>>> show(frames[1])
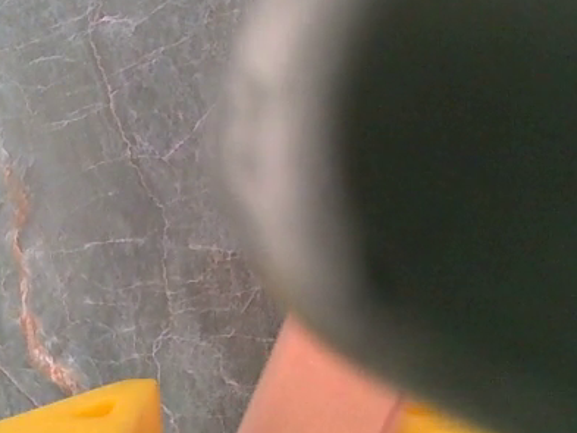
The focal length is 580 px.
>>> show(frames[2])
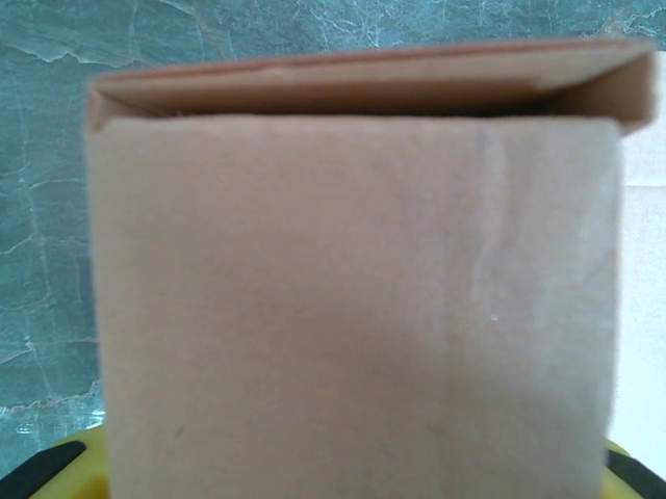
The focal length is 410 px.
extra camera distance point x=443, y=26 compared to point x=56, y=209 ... 3.1 cm.
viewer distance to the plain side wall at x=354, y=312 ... 4.8 cm.
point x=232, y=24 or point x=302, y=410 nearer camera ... Point x=302, y=410.
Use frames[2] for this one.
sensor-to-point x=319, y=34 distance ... 12.7 cm.
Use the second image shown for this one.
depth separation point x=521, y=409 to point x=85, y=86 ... 5.9 cm.
